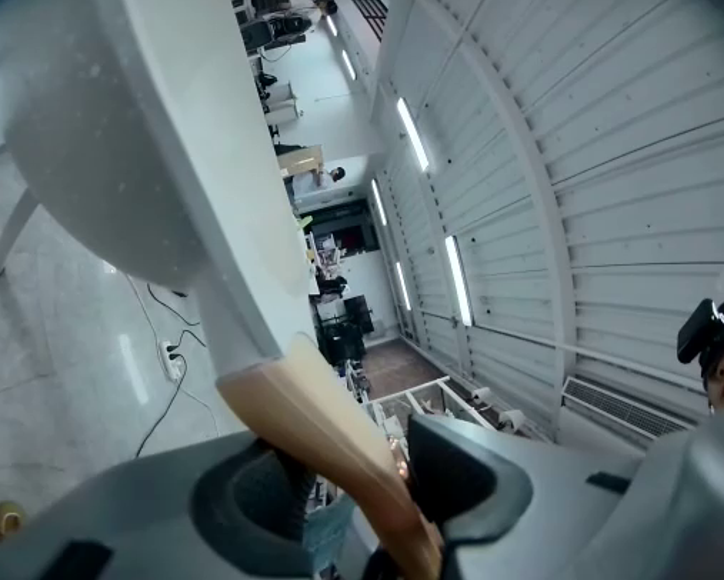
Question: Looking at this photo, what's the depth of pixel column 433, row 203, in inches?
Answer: The camera is 135.5 inches from pixel column 433, row 203.

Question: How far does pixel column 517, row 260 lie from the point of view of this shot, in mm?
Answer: Close to 2075 millimetres.

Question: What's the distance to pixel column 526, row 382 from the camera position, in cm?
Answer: 212.3 centimetres.

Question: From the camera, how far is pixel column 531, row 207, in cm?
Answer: I'd estimate 172.8 centimetres.

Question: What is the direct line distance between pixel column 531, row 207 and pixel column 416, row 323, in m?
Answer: Approximately 3.267 metres.

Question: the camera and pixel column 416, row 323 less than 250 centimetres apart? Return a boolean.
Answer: false

